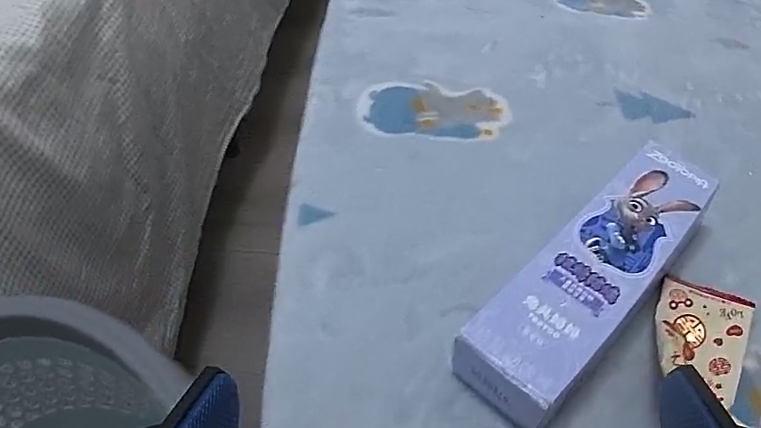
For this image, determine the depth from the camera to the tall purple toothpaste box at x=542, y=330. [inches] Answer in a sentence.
Measured from the camera, the tall purple toothpaste box at x=542, y=330 is 7.7in away.
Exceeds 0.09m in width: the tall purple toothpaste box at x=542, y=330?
no
